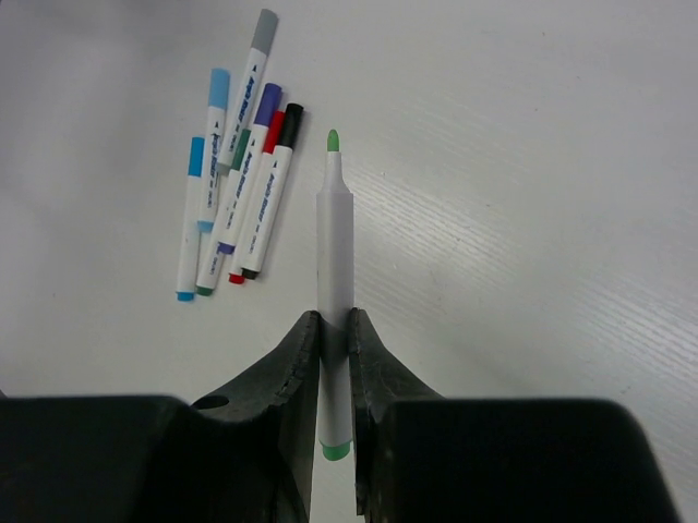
the spot at (616, 437) range from camera = 3 cm
nearer to lens (the spot at (545, 292) / the spot at (96, 138)) = the spot at (545, 292)
lens-to-spot at (520, 185) distance = 24 cm
